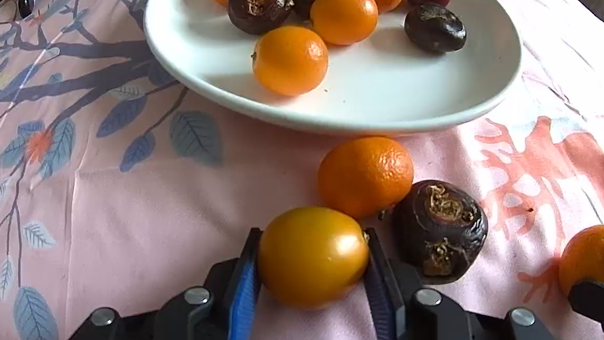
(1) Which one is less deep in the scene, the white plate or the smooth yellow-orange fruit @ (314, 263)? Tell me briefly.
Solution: Looks like the smooth yellow-orange fruit.
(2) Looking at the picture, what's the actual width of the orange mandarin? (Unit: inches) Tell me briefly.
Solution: Approximately 1.5 inches.
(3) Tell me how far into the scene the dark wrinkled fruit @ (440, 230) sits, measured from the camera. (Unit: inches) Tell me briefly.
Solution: Its depth is about 4.4 inches.
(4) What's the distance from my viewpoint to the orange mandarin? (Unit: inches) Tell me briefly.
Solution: Somewhere near 4.5 inches.
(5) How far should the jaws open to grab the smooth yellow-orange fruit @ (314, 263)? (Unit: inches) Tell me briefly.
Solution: It's about 1.4 inches across.
